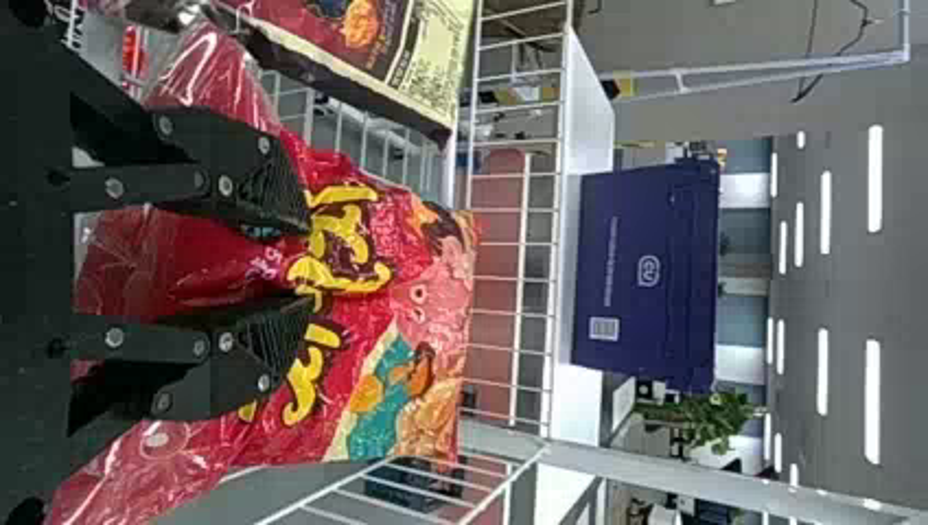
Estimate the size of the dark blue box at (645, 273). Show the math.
Real size ≈ 49.6 cm
Edges: (642, 378), (649, 170)
Size in pixels = sqrt((649 - 642)^2 + (378 - 170)^2) = 208 px
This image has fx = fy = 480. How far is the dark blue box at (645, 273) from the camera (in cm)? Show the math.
Depth = focal length * real size / size in pixels = 480 * 49.6 / 208 = 114.5 cm
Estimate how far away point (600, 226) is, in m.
1.207
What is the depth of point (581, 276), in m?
1.218
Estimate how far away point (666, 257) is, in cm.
111.0
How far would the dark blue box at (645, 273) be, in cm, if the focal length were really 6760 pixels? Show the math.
Depth = focal length * real size / size in pixels = 6760 * 49.6 / 208 = 1612.0 cm
